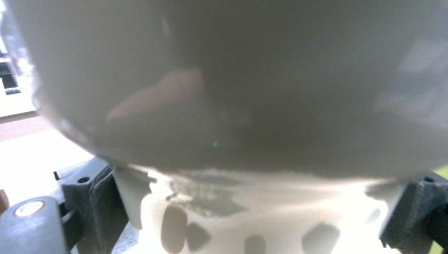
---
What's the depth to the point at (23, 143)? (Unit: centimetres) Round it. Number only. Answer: 112
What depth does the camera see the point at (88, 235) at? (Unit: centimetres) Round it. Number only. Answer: 7
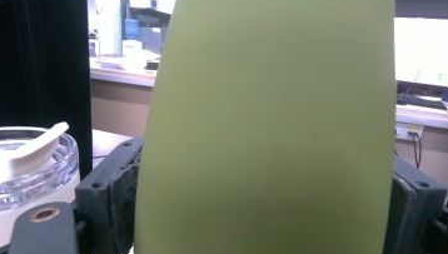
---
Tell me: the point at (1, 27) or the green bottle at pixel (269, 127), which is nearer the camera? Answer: green bottle at pixel (269, 127)
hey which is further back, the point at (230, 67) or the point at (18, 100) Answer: point at (18, 100)
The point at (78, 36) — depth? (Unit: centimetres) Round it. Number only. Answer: 118
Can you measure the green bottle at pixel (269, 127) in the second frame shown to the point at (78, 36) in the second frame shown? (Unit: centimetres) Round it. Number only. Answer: 136
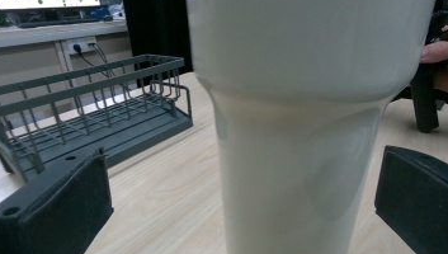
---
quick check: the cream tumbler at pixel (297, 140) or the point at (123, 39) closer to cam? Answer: cream tumbler at pixel (297, 140)
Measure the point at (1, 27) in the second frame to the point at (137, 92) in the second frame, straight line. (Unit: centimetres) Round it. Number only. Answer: 67
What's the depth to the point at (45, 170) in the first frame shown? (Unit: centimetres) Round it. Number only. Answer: 121
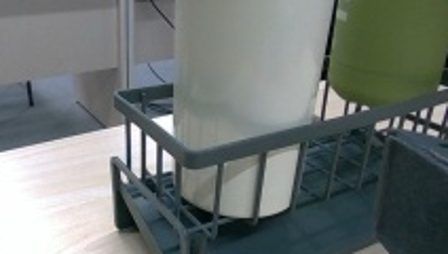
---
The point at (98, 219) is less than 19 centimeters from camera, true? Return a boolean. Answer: false
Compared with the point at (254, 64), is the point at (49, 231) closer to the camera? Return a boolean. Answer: false
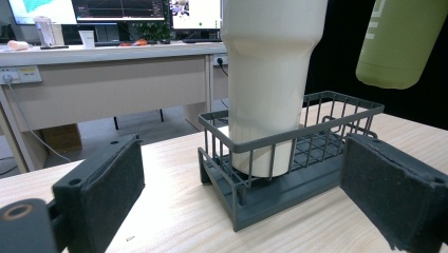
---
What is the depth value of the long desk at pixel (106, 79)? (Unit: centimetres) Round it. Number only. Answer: 136
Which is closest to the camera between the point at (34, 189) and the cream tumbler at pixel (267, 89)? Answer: cream tumbler at pixel (267, 89)
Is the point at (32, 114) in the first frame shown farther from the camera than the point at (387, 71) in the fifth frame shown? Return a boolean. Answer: true
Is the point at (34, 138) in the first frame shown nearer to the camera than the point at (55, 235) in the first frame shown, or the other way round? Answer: point at (55, 235) in the first frame shown
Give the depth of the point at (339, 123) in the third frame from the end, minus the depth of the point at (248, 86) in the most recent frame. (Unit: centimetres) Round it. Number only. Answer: -11
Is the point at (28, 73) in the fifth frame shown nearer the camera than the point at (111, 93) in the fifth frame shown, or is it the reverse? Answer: point at (28, 73) in the fifth frame shown
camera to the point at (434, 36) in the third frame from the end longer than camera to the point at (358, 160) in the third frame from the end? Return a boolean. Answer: true
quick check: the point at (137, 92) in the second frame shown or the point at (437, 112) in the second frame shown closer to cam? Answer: point at (437, 112) in the second frame shown
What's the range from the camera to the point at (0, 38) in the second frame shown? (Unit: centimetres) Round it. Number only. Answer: 116
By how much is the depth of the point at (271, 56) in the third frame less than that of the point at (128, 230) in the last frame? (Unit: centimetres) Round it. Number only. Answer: 15
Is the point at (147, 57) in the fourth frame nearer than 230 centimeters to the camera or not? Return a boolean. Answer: true
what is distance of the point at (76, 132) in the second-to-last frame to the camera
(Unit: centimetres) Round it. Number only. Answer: 191
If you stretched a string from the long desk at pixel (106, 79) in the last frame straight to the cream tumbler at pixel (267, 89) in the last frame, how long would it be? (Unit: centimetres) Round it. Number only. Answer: 139
